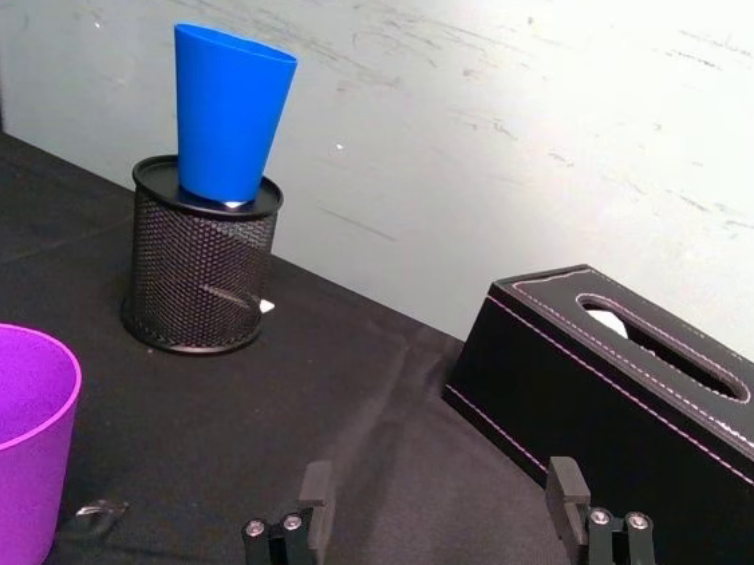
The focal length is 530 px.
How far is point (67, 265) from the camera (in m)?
0.366
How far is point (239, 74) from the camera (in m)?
0.260
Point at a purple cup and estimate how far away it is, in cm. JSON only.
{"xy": [26, 372], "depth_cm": 19.0}
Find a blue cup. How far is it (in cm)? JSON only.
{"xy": [235, 79], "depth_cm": 26.1}
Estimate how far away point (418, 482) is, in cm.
29.7
